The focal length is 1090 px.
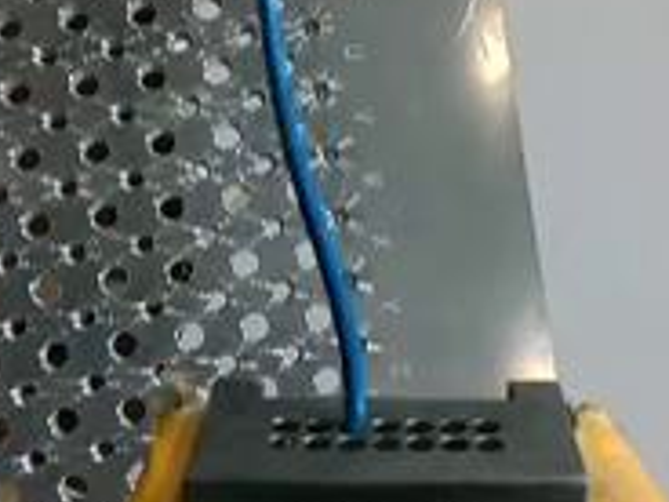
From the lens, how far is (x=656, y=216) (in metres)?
0.359

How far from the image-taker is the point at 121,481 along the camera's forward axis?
1.070 ft

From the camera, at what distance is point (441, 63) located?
1.135ft

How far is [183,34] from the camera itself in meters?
0.339

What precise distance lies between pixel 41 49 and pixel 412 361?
0.147 m

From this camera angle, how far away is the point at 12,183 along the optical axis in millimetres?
330

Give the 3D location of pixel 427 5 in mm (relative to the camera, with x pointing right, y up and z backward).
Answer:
(29, 77, -347)

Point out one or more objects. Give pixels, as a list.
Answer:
- blue cable (299, 161)
- black connector (383, 460)

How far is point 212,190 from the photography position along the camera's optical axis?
33.5 cm

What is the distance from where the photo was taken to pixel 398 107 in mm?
343

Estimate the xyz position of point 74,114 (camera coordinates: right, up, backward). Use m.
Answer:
(-0.078, 0.041, -0.333)

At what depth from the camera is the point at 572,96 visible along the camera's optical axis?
0.356 m

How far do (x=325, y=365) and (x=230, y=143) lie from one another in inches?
2.92

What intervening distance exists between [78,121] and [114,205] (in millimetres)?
27

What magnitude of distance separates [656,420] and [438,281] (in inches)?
3.52
